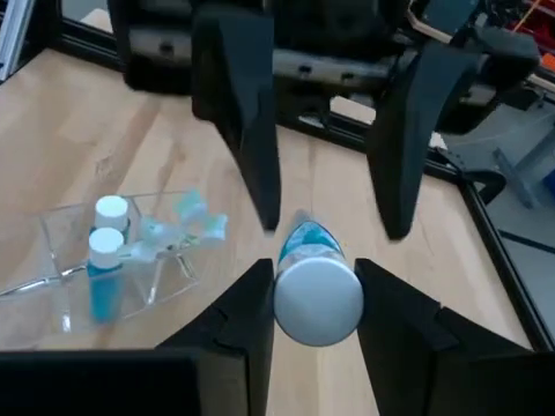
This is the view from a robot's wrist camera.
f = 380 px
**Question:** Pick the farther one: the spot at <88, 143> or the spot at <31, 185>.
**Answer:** The spot at <88, 143>

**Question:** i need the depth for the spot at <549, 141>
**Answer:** Approximately 267.9 centimeters

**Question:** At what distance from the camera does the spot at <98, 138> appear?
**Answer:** Approximately 45.2 centimeters

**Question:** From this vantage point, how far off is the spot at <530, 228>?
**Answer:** Approximately 245.1 centimeters

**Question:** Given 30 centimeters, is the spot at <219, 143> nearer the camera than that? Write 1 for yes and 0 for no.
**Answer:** 0

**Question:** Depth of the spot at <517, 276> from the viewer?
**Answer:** Approximately 53.4 centimeters

